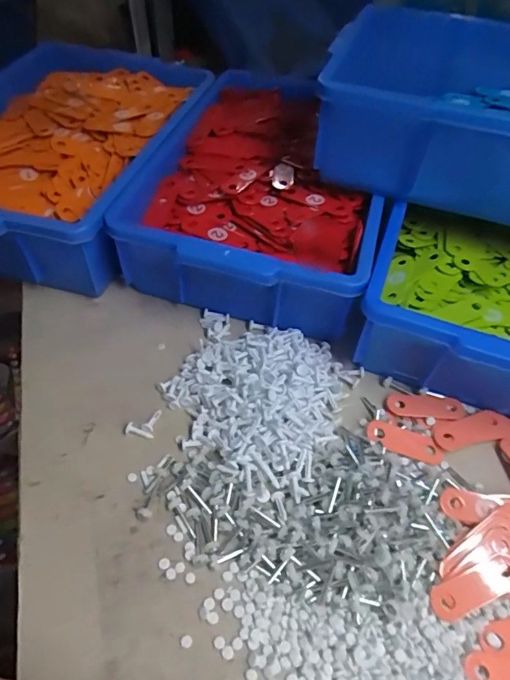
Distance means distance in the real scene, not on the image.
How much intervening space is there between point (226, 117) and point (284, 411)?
369 millimetres

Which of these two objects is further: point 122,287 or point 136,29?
point 136,29

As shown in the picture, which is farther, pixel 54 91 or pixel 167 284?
pixel 54 91

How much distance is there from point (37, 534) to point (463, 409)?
1.202 ft

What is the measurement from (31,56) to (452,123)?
0.513 metres

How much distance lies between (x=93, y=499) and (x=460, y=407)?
1.064ft

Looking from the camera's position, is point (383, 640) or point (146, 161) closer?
point (383, 640)

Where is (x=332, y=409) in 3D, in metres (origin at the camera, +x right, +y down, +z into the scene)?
(0.069, 0.062, 0.412)

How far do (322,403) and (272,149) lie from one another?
11.63 inches

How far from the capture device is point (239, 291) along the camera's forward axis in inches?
16.89

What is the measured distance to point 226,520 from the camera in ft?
1.138

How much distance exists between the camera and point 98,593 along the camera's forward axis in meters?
0.316

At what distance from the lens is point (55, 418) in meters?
0.394

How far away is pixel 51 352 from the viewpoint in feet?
1.439

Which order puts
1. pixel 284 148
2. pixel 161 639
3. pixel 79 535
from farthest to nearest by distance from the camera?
pixel 284 148 > pixel 79 535 > pixel 161 639

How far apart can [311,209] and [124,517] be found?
33.1 centimetres

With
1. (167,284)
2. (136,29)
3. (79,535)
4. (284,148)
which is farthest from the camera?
(136,29)

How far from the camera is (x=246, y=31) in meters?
1.037

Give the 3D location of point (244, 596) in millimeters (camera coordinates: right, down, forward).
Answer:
(-7, 178, 319)

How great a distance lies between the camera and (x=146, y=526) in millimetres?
345

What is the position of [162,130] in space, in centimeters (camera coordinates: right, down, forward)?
(-10.1, -22.9, 50.3)

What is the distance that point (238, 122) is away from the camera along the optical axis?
1.783 feet

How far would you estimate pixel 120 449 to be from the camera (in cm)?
38.2
